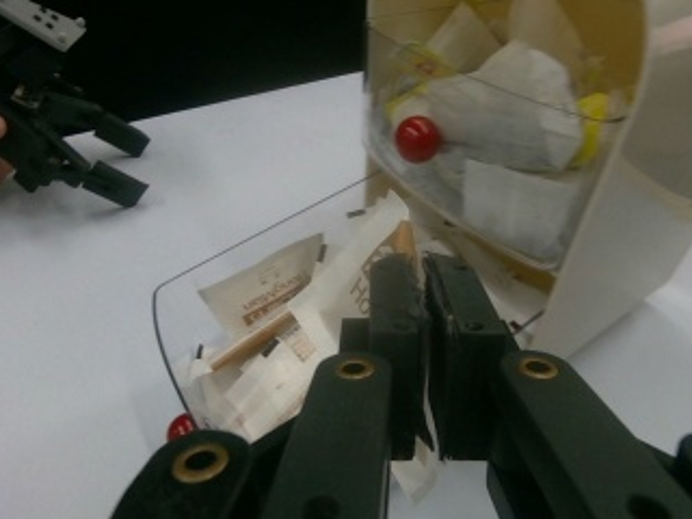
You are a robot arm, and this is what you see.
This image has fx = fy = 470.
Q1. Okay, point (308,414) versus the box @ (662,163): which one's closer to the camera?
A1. Looks like point (308,414).

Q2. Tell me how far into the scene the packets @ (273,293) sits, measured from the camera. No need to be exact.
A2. Somewhere near 25 centimeters.

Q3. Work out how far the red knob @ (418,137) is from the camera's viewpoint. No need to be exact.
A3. Roughly 17 centimeters from the viewpoint.

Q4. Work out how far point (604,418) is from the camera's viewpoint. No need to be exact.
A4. I'd say 6 centimeters.

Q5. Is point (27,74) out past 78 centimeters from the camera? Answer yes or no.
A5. No

